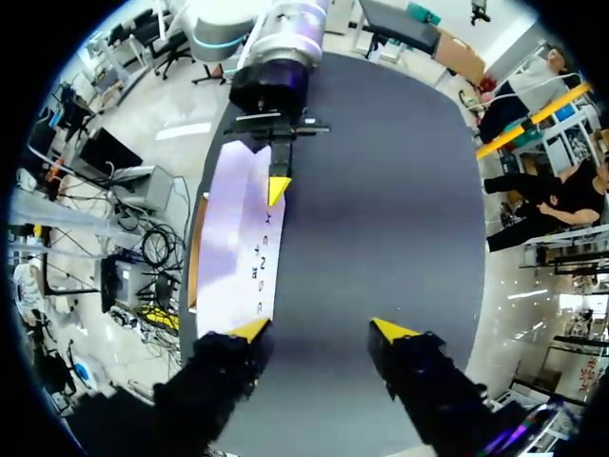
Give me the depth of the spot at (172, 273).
34.9 in.
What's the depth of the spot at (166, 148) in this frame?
41.5 in.
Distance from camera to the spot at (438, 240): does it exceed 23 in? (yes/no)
No.
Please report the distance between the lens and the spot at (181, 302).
11.9 in.
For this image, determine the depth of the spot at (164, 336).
36.4 in.
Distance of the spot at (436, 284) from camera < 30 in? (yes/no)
Yes.
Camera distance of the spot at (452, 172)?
15.9 in.
